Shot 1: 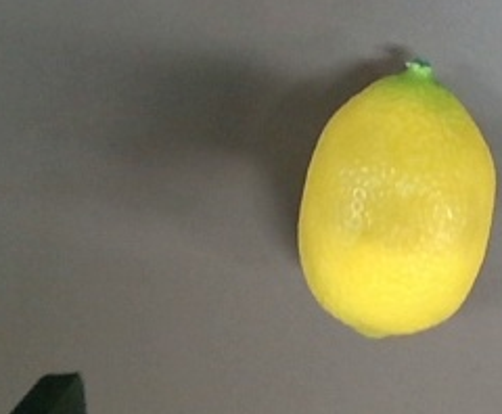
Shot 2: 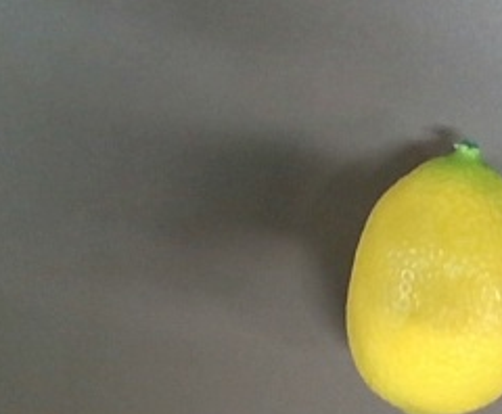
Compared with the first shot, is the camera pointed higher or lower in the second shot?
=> Higher.
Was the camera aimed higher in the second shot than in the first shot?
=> Yes.
